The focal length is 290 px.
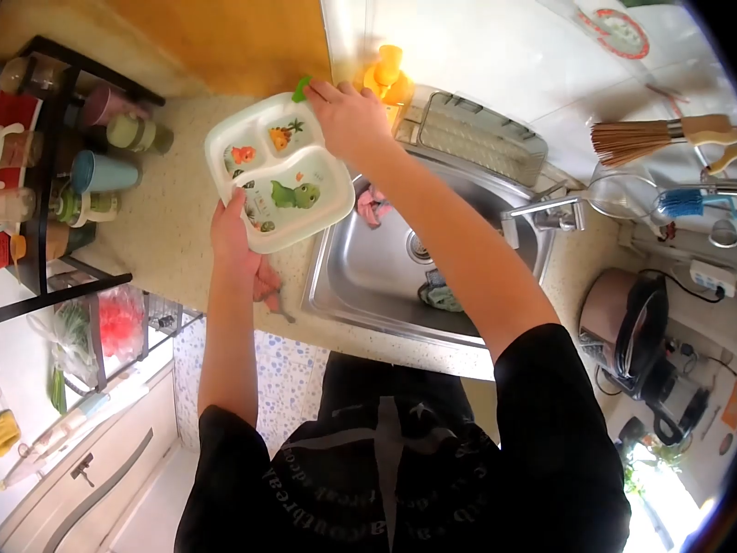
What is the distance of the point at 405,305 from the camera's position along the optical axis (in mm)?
806

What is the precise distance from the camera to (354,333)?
0.634m

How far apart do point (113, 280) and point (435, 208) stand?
0.803m

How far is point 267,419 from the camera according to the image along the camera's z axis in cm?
151.8

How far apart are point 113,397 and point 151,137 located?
1092 millimetres

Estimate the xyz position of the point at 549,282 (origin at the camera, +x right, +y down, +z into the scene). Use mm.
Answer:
(467, 17, 622)

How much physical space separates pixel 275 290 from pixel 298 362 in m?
1.010

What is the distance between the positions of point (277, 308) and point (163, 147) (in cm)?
51.0

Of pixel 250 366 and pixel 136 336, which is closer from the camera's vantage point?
pixel 250 366

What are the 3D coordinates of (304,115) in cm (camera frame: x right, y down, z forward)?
(-9.7, -25.7, 39.3)

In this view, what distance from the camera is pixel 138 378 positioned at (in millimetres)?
973

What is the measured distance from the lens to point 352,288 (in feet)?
2.421

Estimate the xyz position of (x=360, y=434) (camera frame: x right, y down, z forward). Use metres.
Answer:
(-0.005, 0.196, 0.314)

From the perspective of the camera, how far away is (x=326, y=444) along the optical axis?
0.303 metres

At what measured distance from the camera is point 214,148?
355mm

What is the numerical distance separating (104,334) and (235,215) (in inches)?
30.40

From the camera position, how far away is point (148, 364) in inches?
42.83

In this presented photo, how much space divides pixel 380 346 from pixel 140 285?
659 mm

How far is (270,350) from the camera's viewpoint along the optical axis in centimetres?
148.0
